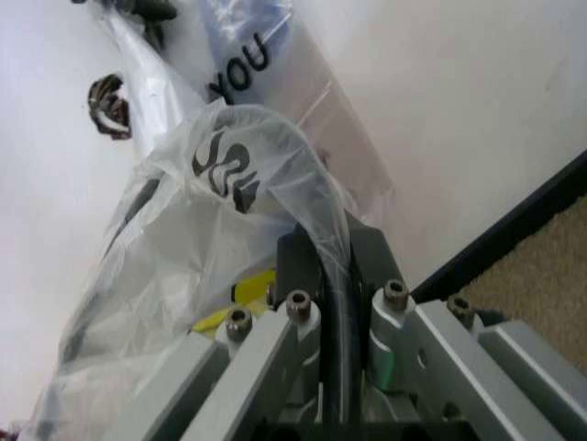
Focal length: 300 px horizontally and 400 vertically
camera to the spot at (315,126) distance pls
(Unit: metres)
0.396 metres
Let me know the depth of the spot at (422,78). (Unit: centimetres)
37.3 centimetres
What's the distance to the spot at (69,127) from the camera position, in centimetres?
39.3 centimetres
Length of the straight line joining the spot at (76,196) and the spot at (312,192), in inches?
17.8 inches
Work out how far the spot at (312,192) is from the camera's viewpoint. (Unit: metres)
0.114 metres
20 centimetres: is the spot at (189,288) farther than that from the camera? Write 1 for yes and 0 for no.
0
